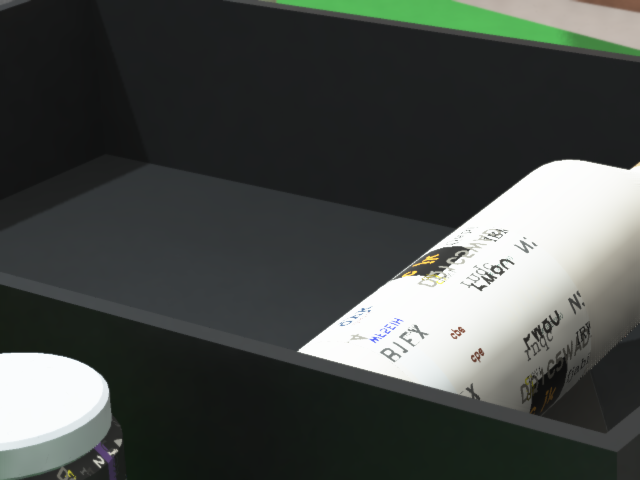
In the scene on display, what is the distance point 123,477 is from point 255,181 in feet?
1.749

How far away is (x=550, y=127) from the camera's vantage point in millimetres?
1114

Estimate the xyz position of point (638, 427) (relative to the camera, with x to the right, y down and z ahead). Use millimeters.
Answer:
(107, 63, 682)

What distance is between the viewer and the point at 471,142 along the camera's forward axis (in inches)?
45.26

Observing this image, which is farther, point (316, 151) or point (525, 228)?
point (316, 151)

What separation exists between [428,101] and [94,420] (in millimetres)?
483

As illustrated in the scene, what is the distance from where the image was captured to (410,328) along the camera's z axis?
0.828 meters

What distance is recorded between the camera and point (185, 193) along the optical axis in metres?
1.254

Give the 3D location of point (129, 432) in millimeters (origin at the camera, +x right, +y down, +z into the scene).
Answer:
(-76, 77, 809)

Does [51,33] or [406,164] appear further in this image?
[51,33]

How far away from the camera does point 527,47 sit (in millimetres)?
1106

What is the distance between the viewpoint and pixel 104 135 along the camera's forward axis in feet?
4.350

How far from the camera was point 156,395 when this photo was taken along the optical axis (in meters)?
0.792

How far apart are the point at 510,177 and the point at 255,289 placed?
0.159m

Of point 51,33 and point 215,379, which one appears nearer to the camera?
point 215,379

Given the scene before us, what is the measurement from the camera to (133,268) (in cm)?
114.4

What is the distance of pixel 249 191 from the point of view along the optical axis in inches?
49.28

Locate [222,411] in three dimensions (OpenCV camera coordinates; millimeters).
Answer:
(-37, 65, 772)

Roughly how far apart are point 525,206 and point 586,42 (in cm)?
63.4

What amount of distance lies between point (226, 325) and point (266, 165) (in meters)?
0.206

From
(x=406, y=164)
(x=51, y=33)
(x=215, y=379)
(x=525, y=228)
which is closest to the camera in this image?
(x=215, y=379)

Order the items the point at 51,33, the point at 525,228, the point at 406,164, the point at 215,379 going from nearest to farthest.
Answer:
the point at 215,379 → the point at 525,228 → the point at 406,164 → the point at 51,33

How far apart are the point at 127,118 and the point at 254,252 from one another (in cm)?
19.4
